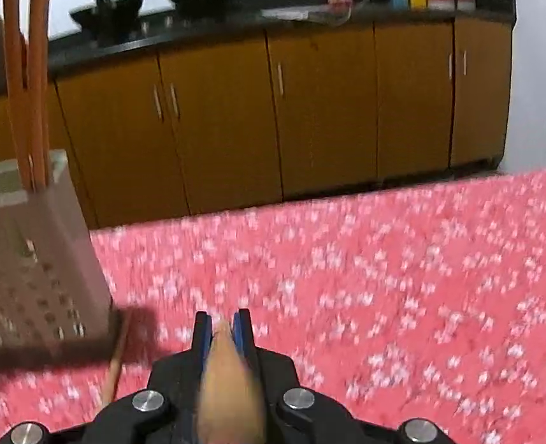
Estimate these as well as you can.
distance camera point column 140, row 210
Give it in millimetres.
The depth is 1495 millimetres.
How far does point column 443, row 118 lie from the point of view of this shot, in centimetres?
Depth: 156 centimetres.
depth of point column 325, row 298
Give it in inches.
It's about 12 inches away.
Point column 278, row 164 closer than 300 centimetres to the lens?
yep
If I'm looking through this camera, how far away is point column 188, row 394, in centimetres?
8 centimetres or so.
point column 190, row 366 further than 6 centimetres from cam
yep
